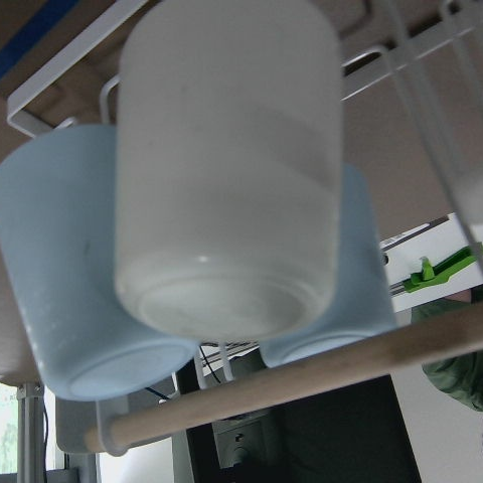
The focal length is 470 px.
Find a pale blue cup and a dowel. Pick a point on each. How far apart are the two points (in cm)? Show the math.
Pale blue cup: pixel (50, 195), depth ≈ 15.4 cm
Dowel: pixel (471, 329), depth ≈ 13.8 cm
Difference across the image ≈ 13.6 cm
Depth difference = 15.4 - 13.8 = 1.6 cm
Total distance = √(difference across the image² + depth difference²) = √(13.6² + 1.6²) = 13.7 cm
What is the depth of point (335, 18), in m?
0.237
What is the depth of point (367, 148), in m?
0.340
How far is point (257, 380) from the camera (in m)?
0.176
